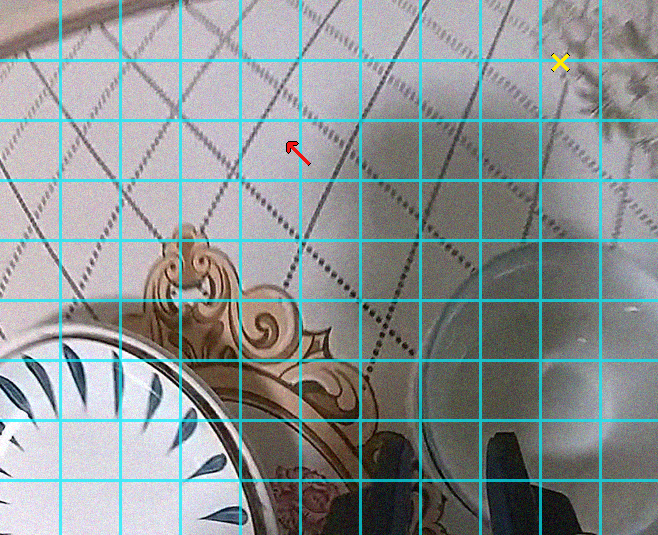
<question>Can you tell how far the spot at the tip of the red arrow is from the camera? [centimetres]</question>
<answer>~31.5 cm</answer>
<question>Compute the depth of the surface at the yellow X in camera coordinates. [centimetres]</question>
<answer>~33.8 cm</answer>
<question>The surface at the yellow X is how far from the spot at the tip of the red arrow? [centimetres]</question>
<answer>~20.5 cm</answer>
